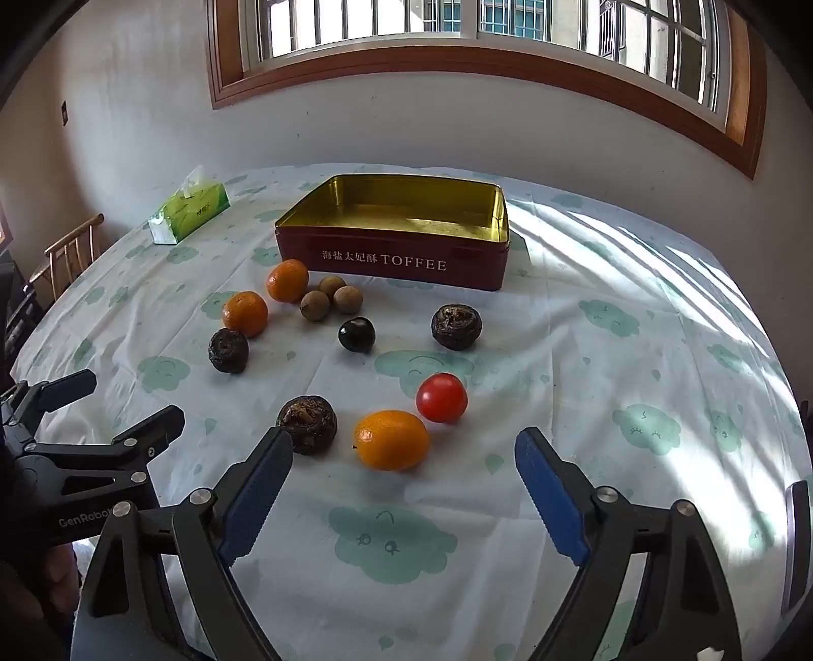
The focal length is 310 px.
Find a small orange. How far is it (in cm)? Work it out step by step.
Position in the image: (391, 439)
Endpoints: (354, 440), (429, 440)
Apparent span = 429 - 354 = 75 px
Real span ≈ 4.0 cm
Depth = focal length × real span / apparent span = 310 × 4.0 / 75 = 16.5 cm
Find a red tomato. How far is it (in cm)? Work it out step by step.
Position in the image: (441, 400)
Endpoints: (416, 397), (467, 397)
Apparent span = 467 - 416 = 51 px
Real span ≈ 3.0 cm
Depth = focal length × real span / apparent span = 310 × 3.0 / 51 = 18.2 cm
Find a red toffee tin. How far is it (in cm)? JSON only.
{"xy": [379, 212], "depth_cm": 40.8}
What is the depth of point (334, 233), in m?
0.28
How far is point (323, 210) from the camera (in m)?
0.39
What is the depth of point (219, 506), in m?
0.06
